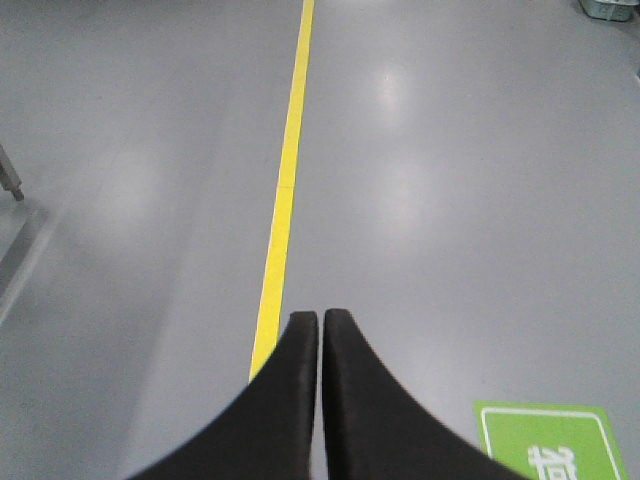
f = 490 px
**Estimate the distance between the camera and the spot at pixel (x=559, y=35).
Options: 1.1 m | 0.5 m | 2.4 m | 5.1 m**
2.4 m

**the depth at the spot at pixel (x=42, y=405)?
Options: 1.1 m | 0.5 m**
1.1 m

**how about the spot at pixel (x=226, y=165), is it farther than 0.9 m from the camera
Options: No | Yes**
Yes

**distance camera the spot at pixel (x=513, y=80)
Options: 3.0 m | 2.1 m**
2.1 m

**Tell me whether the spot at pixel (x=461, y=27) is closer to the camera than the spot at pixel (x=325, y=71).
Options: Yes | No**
No

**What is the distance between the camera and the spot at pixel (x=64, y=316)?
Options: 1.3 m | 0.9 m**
1.3 m

